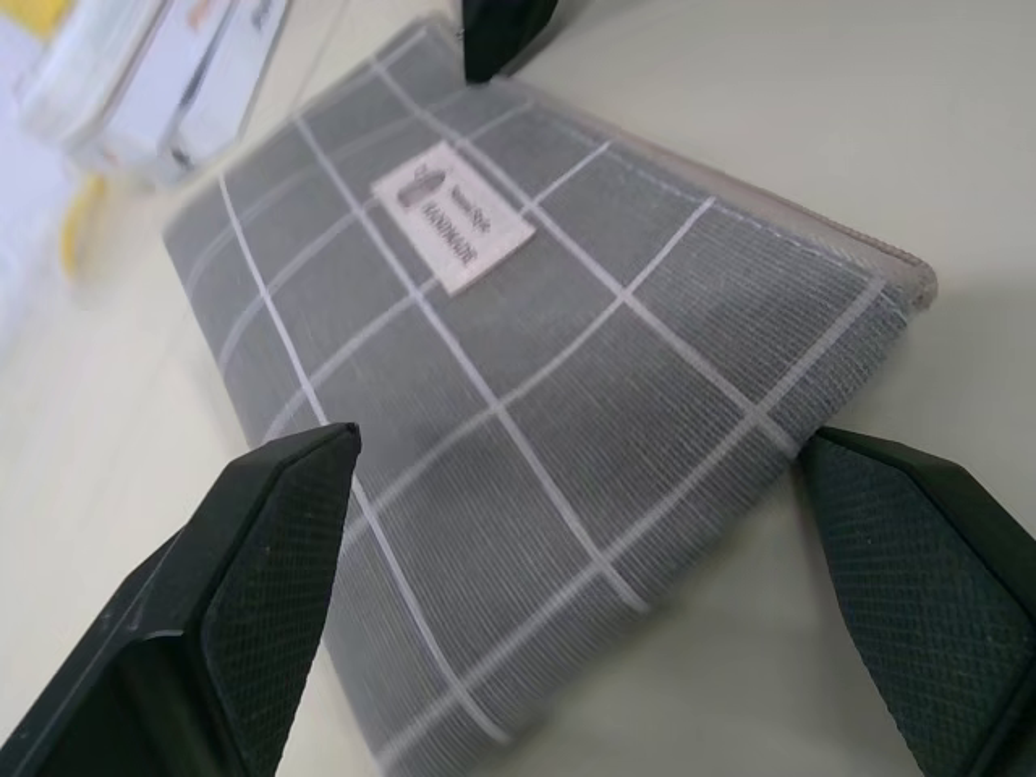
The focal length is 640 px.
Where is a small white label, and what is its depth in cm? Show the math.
Pixel: (462, 227)
Edges: (412, 242), (488, 184)
Size in pixels = √((488 - 412)² + (242 - 184)²) = 96 px
True size ≈ 2.3 cm
Distance = focal length · true size / size in pixels = 640 · 2.3 / 96 = 15.3 cm
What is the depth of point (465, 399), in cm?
12.3
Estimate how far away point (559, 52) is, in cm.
18.6
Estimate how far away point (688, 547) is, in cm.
9.5
